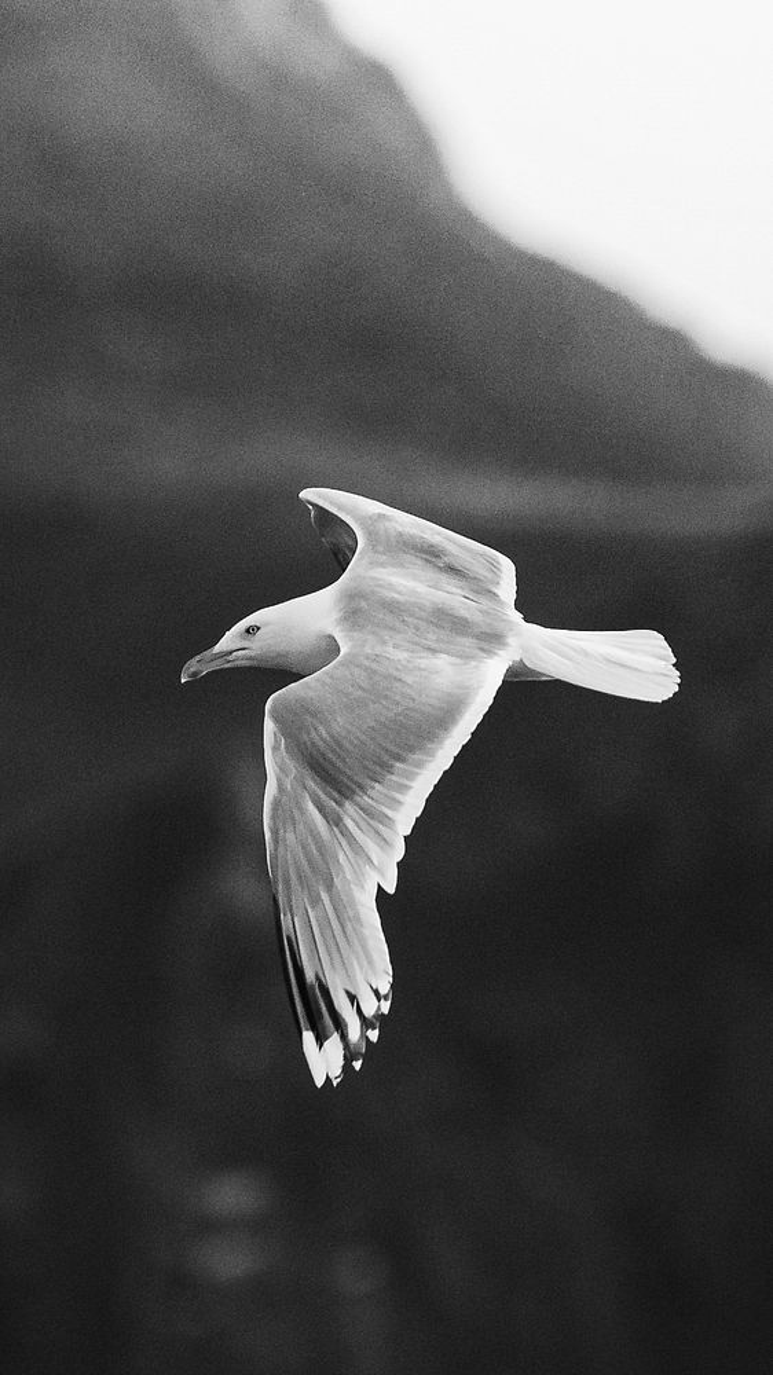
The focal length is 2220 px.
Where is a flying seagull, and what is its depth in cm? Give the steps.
Location: (384, 734)
Edges: (314, 1081), (454, 536)
Size in pixels = sqrt((454 - 314)^2 + (1081 - 536)^2) = 563 px
Real size ≈ 62.0 cm
Depth = focal length * real size / size in pixels = 2220 * 62.0 / 563 = 244.5 cm
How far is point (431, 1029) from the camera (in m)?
2.480
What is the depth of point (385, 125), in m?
3.304
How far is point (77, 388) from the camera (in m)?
3.070
